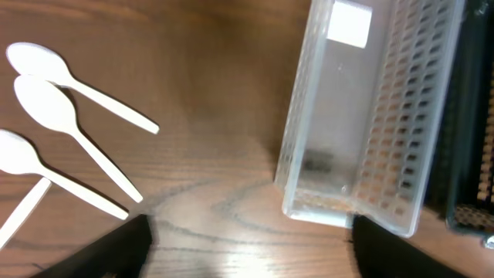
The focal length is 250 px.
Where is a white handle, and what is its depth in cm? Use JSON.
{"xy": [109, 167], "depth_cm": 27.0}
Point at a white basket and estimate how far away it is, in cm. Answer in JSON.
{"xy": [371, 87], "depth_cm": 31.4}
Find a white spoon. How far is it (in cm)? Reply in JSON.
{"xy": [19, 161], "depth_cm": 25.5}
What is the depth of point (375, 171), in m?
0.298
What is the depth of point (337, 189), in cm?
31.2
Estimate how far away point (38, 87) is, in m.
0.250
